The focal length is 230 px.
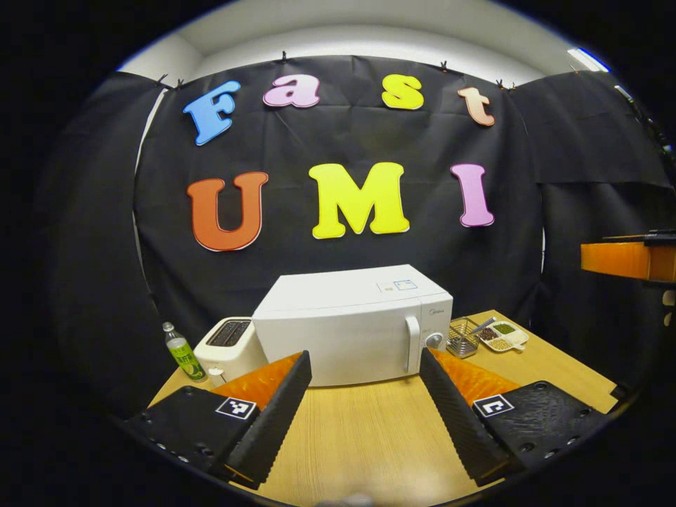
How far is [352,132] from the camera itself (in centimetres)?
69.6

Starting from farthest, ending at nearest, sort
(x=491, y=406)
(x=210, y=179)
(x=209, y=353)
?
1. (x=210, y=179)
2. (x=209, y=353)
3. (x=491, y=406)

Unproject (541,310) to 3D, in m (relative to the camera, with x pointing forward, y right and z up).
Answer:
(0.711, 0.959, -0.312)

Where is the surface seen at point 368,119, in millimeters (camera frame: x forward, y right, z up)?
(689, 93, 563)

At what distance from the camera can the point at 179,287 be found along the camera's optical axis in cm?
67.4

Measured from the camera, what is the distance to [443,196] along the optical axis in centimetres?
73.4

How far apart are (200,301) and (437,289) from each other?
0.768m

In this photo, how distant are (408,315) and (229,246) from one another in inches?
23.57

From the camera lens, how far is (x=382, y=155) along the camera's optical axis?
717 mm

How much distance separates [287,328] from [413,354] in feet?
0.827

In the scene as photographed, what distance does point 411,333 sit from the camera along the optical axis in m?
0.370

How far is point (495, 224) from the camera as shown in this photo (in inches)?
29.49

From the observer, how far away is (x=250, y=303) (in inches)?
28.31

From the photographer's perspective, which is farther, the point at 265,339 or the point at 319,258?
the point at 319,258

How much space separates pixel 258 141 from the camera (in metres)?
0.665

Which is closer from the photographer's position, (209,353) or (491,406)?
(491,406)

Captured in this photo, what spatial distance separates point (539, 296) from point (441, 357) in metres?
1.096
